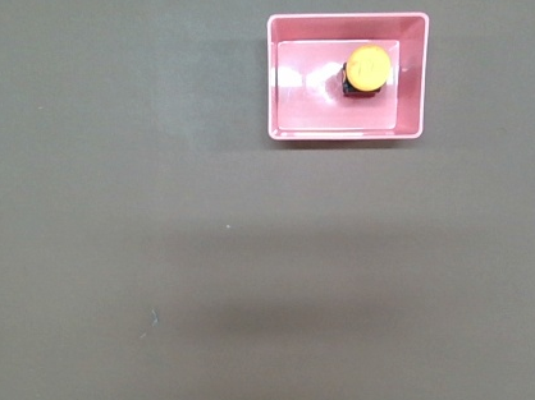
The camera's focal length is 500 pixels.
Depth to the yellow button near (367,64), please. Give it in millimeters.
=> Around 438 mm
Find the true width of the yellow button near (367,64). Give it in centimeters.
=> Around 4.0 cm
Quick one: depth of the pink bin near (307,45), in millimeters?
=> Around 508 mm
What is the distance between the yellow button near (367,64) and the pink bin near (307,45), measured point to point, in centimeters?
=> Around 9.7 cm
